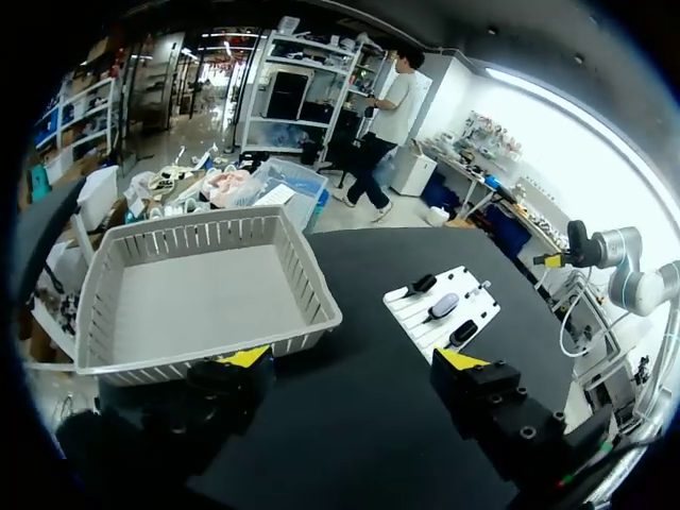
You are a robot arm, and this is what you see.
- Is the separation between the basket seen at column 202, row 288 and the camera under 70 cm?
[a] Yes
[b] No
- a
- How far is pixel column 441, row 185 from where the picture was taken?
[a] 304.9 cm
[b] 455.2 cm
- a
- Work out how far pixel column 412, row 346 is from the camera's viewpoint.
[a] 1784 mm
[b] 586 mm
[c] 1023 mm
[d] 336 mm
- d
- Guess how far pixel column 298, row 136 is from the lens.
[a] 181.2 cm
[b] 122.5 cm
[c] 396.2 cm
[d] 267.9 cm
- d
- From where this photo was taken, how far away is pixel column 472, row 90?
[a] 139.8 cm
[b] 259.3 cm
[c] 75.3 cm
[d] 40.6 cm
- b
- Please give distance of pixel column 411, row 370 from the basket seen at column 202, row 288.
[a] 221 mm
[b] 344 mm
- b
